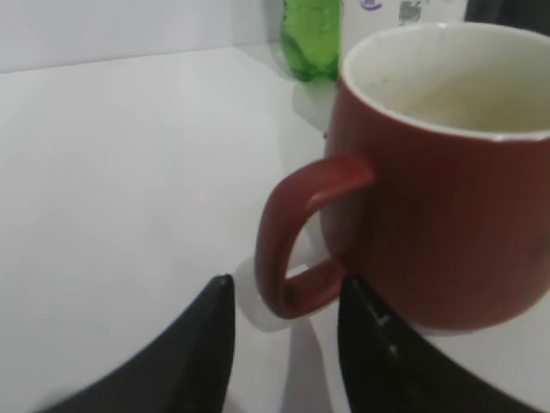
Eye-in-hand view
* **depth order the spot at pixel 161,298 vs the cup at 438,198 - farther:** The spot at pixel 161,298.
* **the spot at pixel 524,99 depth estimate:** 146 mm.
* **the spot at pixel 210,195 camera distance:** 219 mm.
